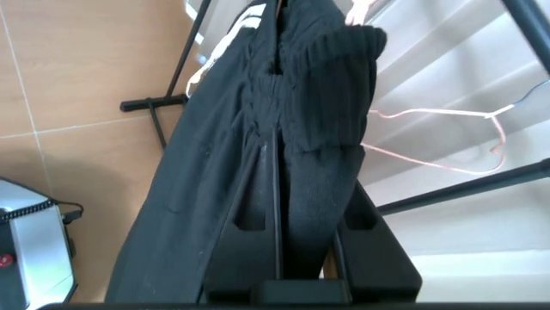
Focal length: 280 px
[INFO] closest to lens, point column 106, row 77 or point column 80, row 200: point column 80, row 200
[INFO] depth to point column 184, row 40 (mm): 1459
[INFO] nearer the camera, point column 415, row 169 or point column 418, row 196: point column 418, row 196
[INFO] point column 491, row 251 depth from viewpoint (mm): 644
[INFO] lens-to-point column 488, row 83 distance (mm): 569
